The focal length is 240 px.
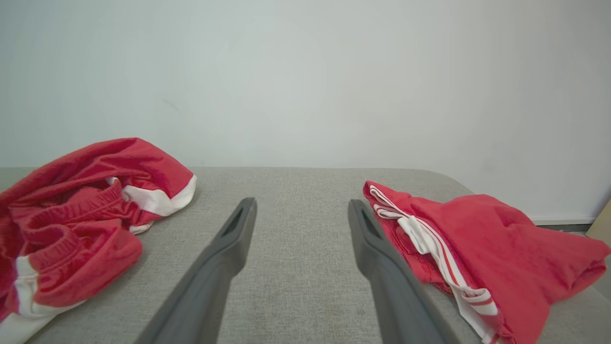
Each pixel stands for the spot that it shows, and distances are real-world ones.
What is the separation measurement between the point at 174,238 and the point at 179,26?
1.547ft

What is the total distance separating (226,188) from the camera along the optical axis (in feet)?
1.118

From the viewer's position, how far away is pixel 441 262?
20.5 cm

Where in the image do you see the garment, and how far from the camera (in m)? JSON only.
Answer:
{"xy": [80, 210], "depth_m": 0.207}

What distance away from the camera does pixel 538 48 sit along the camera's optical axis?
0.529 m

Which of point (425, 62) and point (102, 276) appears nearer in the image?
point (102, 276)

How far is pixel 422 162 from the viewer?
64.5cm

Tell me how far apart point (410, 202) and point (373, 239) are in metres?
0.212

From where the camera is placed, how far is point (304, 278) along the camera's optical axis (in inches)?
8.26

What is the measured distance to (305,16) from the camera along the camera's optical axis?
0.494 meters

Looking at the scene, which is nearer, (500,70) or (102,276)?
(102,276)

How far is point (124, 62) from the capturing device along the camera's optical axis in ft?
1.692

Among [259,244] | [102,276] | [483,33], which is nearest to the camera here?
[102,276]

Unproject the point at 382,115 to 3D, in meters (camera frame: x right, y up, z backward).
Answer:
(0.193, 0.138, -0.587)

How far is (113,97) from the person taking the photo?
54.5 cm

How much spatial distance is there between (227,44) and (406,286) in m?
0.577

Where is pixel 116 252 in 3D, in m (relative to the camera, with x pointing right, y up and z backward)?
(-0.151, -0.065, -0.186)

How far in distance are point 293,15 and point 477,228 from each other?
50.6 centimetres
